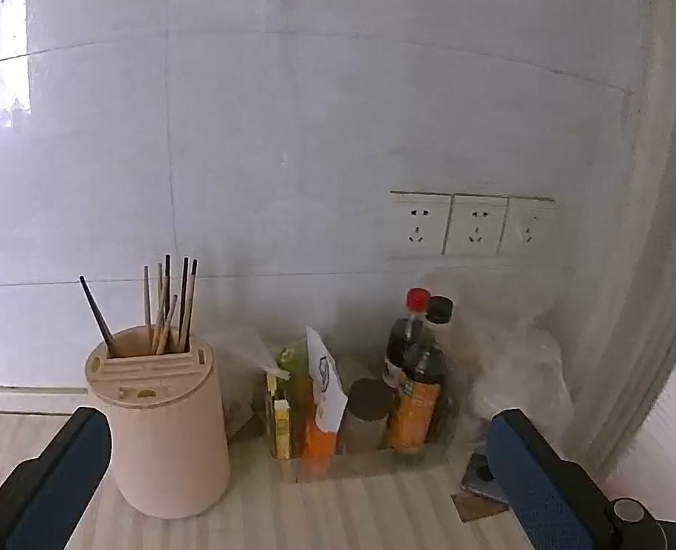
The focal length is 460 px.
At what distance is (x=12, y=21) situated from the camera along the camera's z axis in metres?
0.329

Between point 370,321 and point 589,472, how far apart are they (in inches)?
18.12

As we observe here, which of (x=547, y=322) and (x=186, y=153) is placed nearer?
(x=186, y=153)

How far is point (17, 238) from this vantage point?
44.2 cm

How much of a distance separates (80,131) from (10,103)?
3.70 inches

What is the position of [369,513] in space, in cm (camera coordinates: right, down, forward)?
(4.2, 28.4, 48.9)

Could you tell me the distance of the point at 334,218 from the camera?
0.523m

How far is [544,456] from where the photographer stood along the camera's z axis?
8.8cm

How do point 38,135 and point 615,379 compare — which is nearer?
point 38,135

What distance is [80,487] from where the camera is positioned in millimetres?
82

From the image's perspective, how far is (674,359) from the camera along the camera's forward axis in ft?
1.663

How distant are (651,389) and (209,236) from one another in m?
0.640

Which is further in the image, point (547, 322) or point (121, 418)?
point (547, 322)

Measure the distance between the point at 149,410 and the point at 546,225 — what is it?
0.545 meters

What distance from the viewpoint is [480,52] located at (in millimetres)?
461

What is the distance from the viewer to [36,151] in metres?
0.405

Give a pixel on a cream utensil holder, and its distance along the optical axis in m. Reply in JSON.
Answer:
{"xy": [169, 430], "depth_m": 0.389}

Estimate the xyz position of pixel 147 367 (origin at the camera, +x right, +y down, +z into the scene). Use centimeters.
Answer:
(-18.6, 9.1, 41.2)
